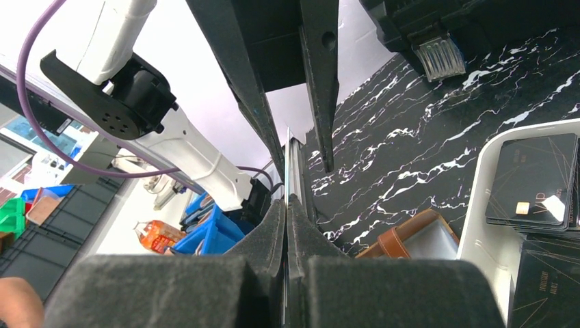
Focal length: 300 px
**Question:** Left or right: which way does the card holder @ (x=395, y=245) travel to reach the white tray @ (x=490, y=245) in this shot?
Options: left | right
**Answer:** right

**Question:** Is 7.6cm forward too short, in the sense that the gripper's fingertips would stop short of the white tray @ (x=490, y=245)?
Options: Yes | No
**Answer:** No

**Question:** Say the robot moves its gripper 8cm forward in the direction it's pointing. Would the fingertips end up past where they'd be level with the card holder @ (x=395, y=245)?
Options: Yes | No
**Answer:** Yes

